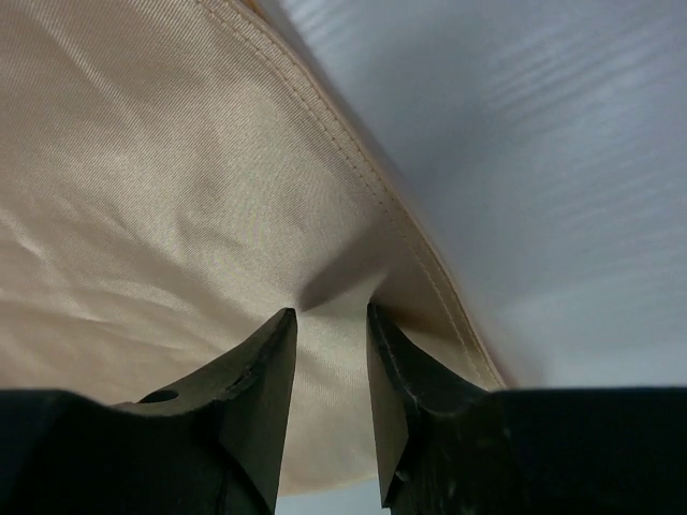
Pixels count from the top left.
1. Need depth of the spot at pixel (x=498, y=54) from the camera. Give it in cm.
9.5 cm
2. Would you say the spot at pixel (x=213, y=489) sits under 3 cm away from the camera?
no
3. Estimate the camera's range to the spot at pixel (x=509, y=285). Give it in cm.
13.2 cm
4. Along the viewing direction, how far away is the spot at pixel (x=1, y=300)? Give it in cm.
17.7 cm
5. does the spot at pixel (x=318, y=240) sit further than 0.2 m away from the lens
no
